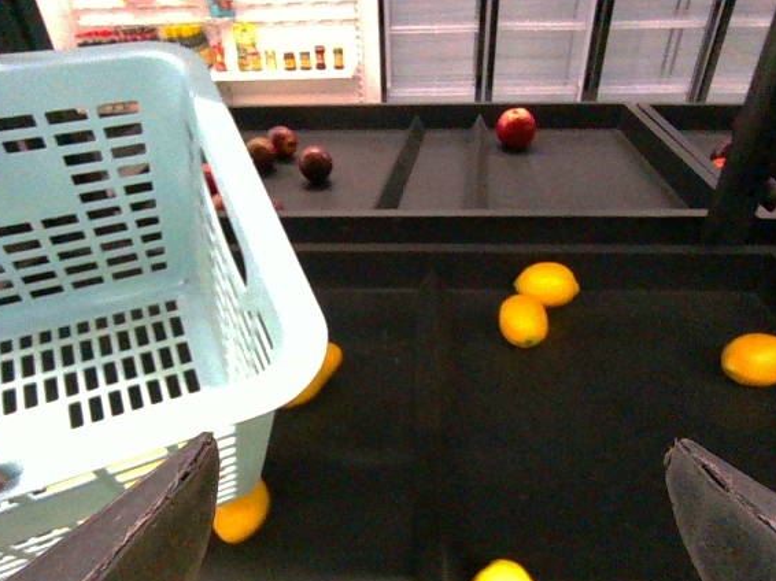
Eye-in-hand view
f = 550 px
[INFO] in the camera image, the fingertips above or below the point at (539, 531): above
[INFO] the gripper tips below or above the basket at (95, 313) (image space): below
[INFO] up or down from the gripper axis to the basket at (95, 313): down
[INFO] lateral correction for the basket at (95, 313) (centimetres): left by 25.8
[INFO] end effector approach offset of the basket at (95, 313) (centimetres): 31.8
